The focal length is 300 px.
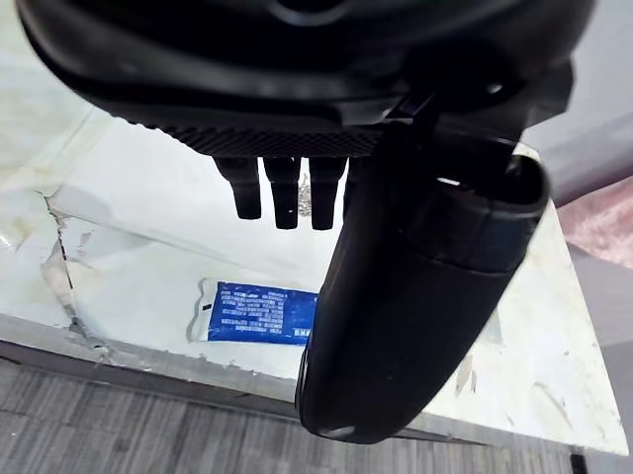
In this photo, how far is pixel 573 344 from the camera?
405mm

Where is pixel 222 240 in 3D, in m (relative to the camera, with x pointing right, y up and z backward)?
(-0.109, 0.009, -0.298)

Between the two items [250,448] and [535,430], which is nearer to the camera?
[535,430]

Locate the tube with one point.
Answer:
(262, 312)

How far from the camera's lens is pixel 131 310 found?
9.20 inches

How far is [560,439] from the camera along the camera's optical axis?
32.0cm

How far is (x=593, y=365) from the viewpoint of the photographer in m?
0.399

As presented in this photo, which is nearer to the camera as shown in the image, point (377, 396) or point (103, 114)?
point (377, 396)

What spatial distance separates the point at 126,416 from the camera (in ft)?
2.567

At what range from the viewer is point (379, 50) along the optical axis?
4.4 cm

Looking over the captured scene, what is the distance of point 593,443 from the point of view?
33.1 centimetres

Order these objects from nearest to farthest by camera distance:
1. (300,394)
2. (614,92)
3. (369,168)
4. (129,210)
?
(369,168) < (300,394) < (129,210) < (614,92)

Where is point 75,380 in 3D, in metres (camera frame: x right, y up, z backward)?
(-0.668, -0.343, -0.778)

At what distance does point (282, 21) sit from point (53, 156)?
33.6 cm

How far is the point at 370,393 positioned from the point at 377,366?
0.034 ft

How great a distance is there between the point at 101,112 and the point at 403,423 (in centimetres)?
39.3

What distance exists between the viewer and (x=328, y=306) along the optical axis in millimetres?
70

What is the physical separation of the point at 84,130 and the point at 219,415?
82.5 centimetres
